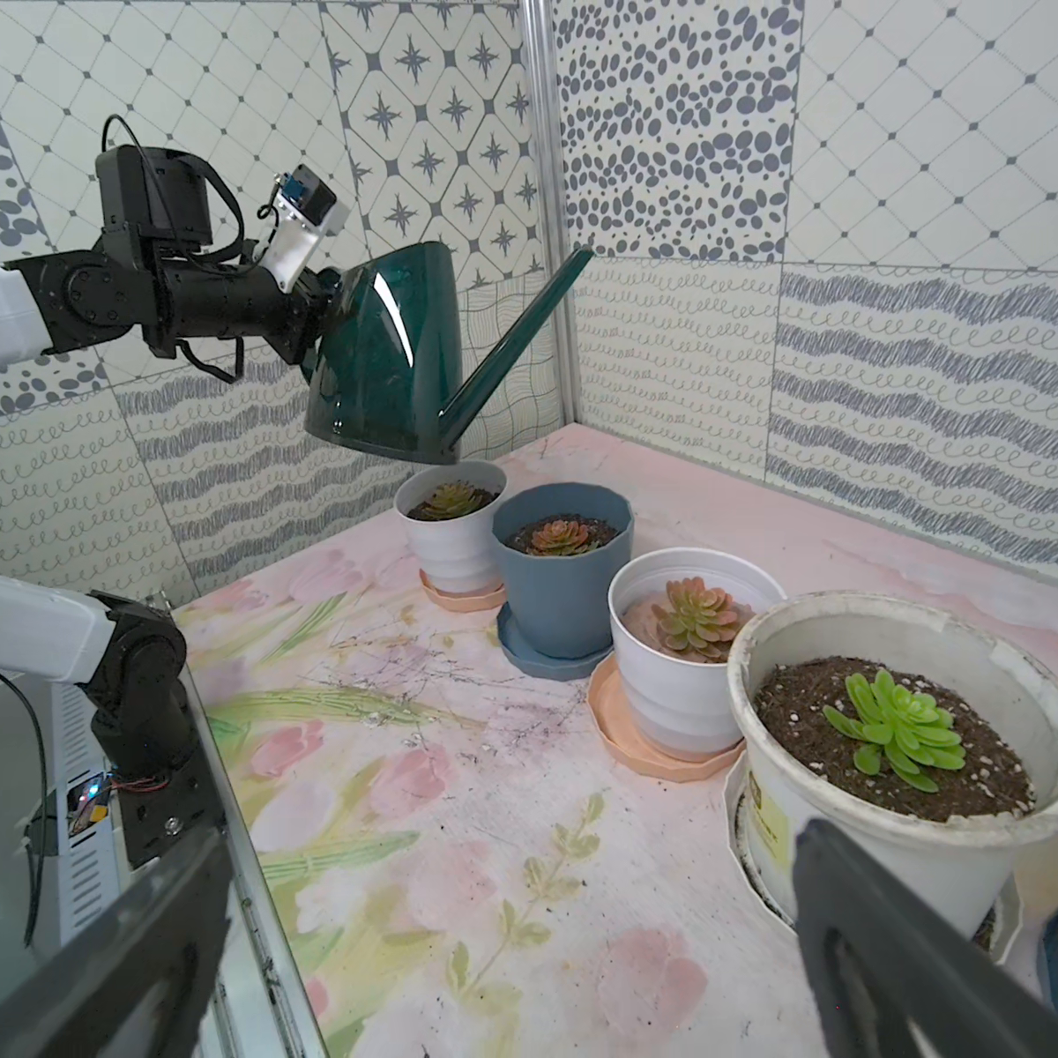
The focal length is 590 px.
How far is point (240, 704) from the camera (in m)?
0.597
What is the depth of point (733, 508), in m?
0.777
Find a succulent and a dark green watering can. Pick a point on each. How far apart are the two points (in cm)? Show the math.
Succulent: pixel (907, 733), depth ~ 31.7 cm
Dark green watering can: pixel (396, 402), depth ~ 47.5 cm
Offset in the image plane ~ 35.9 cm
Depth offset = 47.5 - 31.7 = 15.8 cm
Distance = sqrt(offset in the image plane**2 + depth offset**2) = sqrt(35.9**2 + 15.8**2) = 39.2 cm
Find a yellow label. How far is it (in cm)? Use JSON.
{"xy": [766, 813], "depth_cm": 35.1}
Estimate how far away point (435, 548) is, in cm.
62.4
